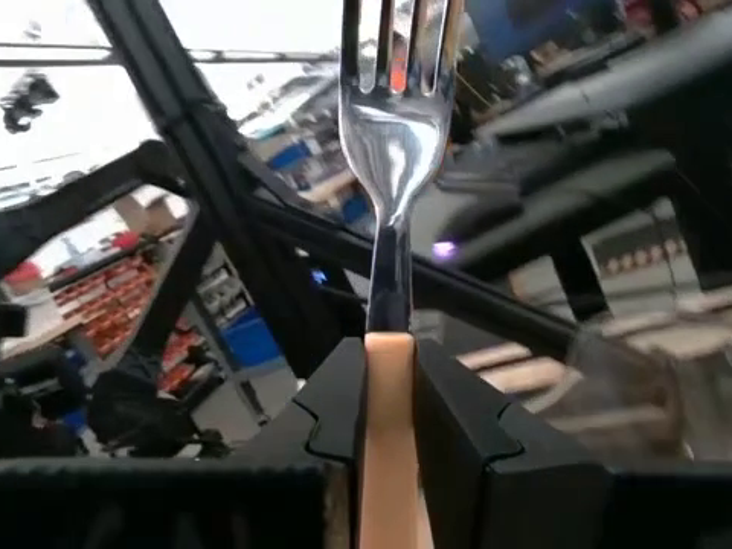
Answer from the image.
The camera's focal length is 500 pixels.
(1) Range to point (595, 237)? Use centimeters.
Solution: Maybe 58.7 cm.
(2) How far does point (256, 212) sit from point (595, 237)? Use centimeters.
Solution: That's roughly 43.8 cm.
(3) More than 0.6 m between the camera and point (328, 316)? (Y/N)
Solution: N
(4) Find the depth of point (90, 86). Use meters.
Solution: Maybe 3.121 m.
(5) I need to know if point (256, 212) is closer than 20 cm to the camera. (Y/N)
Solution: N
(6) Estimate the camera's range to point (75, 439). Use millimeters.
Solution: Roughly 400 mm from the viewpoint.
